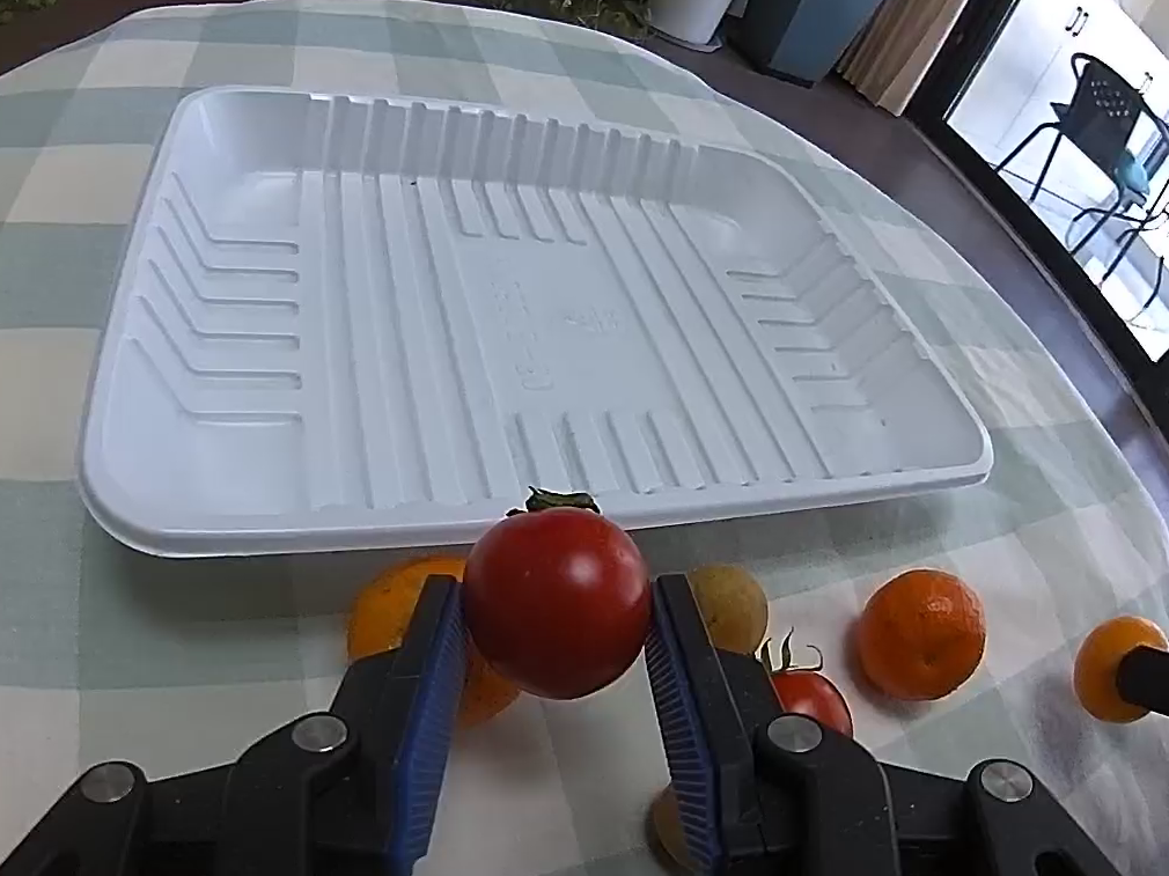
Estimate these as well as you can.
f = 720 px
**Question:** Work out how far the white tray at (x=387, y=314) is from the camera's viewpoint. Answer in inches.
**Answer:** I'd say 8.3 in.

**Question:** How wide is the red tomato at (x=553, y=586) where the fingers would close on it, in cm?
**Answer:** 2.9 cm wide.

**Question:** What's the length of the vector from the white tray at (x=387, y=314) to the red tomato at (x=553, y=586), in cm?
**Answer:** Roughly 13.2 cm.

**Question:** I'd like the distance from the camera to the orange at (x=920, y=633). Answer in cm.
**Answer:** That's 16.4 cm.

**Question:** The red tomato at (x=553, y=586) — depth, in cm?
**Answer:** 10.4 cm.

